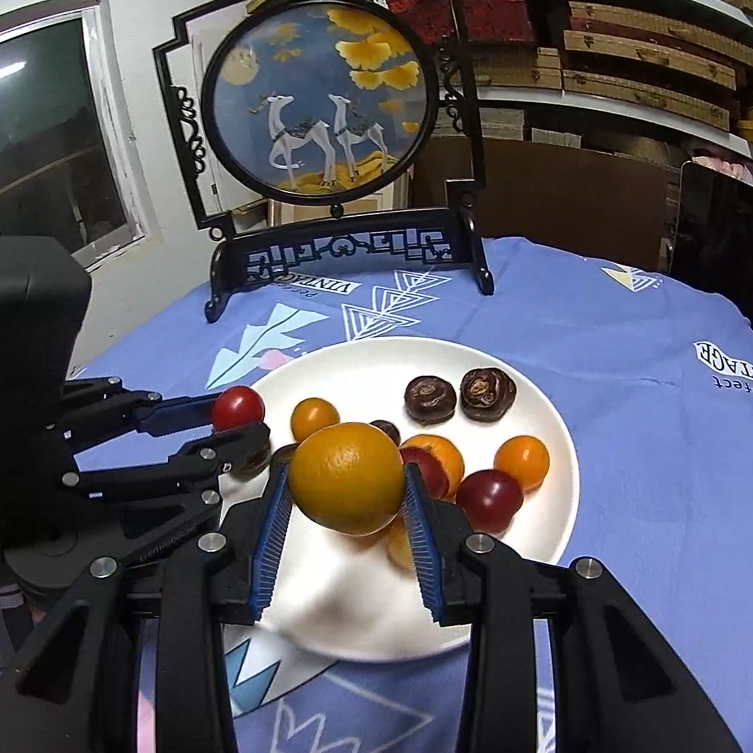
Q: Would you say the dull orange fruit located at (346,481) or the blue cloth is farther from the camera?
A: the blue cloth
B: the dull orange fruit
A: A: the blue cloth
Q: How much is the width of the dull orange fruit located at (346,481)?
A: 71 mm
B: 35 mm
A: B: 35 mm
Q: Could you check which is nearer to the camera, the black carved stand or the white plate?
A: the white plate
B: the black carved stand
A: A: the white plate
